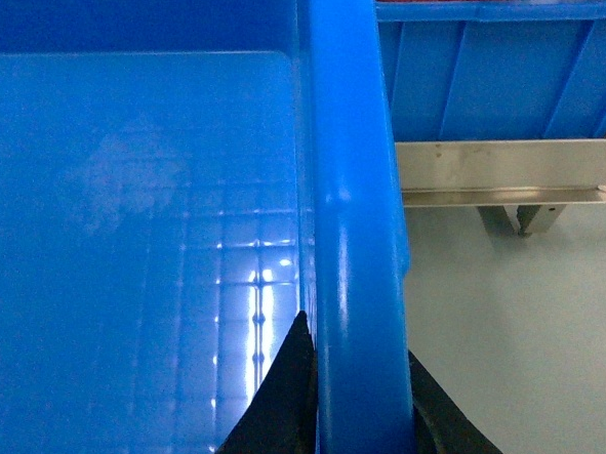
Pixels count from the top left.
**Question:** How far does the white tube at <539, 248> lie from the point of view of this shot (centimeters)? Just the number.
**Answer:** no white tube visible

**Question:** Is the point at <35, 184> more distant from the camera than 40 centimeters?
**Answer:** no

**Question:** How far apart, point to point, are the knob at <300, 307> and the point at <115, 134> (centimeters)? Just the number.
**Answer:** knob not visible

